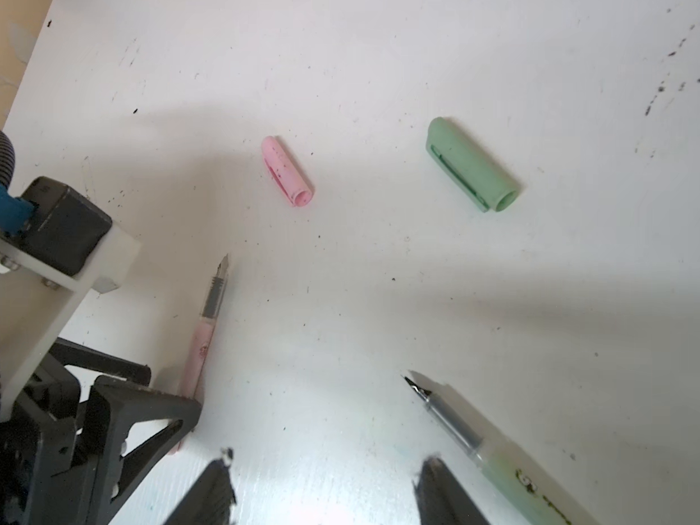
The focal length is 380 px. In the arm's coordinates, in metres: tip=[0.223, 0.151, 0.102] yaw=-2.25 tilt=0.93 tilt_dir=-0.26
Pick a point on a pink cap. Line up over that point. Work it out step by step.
Pink cap: at (283, 169)
Where the gripper would land: (419, 451)
Offset right in the picture: about -0.070 m
Offset up in the picture: about 0.155 m
Picture right, in the arm's axes = (cos(yaw), sin(yaw)) = (cos(-2.25), sin(-2.25)) = (-0.628, -0.778)
Picture up, in the arm's axes = (-sin(yaw), cos(yaw)) = (0.778, -0.628)
Move = offset right * picture right + offset up * picture up = -0.070 * (-0.628, -0.778) + 0.155 * (0.778, -0.628) = (0.165, -0.043) m
Target = tip + move = (0.223, 0.151) + (0.165, -0.043) = (0.388, 0.108) m
Length of the move = sqrt(0.165^2 + (-0.043)^2) = 0.171 m
Lined up before moving (within 0.02 m)? 0.171 >= 0.02, so no
